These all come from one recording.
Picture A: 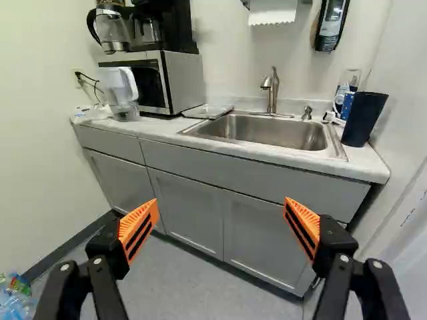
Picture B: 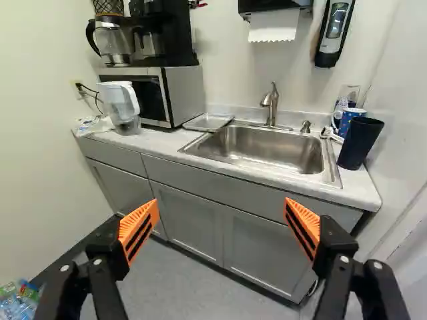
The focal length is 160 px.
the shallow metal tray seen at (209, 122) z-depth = 37.5 inches
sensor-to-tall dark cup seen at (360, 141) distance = 19.3 inches
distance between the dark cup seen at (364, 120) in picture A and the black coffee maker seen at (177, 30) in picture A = 35.0 inches
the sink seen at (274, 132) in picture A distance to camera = 34.9 inches
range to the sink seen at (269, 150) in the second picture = 36.3 inches
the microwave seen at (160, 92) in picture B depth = 30.0 inches
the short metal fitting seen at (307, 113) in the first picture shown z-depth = 32.3 inches
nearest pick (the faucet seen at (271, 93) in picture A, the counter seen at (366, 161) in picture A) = The counter
